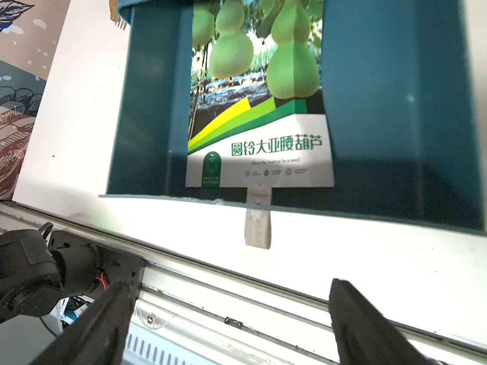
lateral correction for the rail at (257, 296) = 35 millimeters to the right
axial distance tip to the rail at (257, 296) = 141 millimeters
